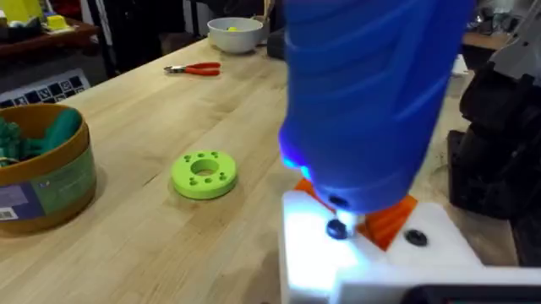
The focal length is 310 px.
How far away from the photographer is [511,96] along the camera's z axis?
13.80 inches

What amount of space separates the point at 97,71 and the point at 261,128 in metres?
1.557

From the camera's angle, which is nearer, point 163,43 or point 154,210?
point 154,210

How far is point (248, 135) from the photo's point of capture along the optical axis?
530mm

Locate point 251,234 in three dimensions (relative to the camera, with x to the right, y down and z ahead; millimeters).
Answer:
(-19, 92, 358)

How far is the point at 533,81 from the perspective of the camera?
0.331 metres

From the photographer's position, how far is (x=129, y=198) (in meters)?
0.398

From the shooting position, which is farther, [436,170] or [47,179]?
[436,170]

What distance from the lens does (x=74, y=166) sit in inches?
13.31

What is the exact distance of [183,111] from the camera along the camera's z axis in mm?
592

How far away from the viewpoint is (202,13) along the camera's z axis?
2.145m

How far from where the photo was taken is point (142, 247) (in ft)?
1.110

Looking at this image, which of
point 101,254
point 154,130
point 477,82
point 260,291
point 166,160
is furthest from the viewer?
point 154,130

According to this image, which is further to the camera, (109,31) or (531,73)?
(109,31)

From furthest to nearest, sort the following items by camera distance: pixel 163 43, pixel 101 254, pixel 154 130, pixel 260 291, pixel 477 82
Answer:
pixel 163 43 → pixel 154 130 → pixel 477 82 → pixel 101 254 → pixel 260 291

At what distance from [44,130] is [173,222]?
0.211 m

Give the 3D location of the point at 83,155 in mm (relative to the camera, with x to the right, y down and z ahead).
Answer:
(-209, 1, 349)

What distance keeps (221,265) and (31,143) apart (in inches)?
10.55

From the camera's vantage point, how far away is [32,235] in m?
0.345

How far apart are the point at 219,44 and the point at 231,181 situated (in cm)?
55.4

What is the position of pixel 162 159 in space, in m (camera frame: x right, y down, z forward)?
(-0.160, 0.006, 0.466)

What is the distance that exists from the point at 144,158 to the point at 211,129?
0.414 feet

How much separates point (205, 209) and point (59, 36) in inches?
53.05
